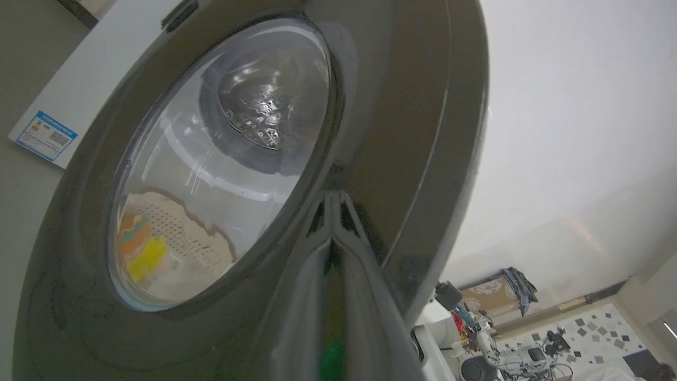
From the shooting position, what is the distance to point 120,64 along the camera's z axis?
0.41 m

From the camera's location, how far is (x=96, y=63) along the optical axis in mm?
406

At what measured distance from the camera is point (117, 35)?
382 mm

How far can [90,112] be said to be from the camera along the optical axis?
1.517ft

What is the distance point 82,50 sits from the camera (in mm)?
392

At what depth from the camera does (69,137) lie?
492 mm

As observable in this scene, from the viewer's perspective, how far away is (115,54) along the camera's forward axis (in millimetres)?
400

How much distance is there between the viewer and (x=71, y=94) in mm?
436

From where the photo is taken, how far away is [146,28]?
0.38 meters
